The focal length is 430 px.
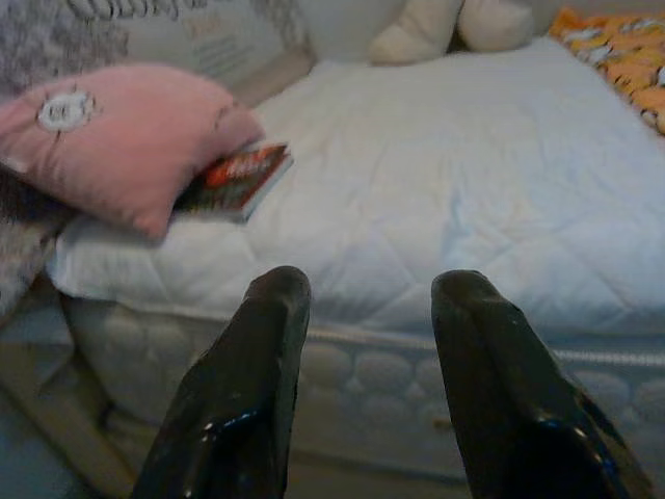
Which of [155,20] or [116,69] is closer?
[116,69]

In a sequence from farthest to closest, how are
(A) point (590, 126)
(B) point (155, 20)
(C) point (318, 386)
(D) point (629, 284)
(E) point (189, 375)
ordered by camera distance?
(B) point (155, 20), (A) point (590, 126), (C) point (318, 386), (D) point (629, 284), (E) point (189, 375)

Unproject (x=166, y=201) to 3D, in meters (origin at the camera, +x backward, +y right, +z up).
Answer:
(-0.576, -0.229, 0.067)

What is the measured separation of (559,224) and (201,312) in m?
0.42

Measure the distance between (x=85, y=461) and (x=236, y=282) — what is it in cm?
57.0

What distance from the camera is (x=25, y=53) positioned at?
63.0 centimetres

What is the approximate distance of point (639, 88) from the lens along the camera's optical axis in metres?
0.72

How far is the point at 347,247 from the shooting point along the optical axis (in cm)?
48.1

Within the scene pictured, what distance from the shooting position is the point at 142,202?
0.55m

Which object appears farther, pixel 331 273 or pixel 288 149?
pixel 288 149

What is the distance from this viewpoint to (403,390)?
18.49 inches

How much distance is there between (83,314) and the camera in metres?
0.56

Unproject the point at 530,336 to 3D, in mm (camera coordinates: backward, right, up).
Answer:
(-70, 33, -14)

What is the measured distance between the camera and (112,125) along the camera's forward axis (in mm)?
551

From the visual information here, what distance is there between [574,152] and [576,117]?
0.492 feet

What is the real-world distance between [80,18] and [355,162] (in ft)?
1.79

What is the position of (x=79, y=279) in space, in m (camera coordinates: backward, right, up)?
(-0.551, -0.334, -0.038)

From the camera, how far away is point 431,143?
676 millimetres

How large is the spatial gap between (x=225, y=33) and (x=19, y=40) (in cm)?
58.4

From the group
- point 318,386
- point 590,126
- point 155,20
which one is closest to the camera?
point 318,386

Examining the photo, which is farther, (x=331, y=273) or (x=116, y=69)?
(x=116, y=69)

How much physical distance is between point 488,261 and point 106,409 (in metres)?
0.62

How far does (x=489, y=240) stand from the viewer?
450 millimetres
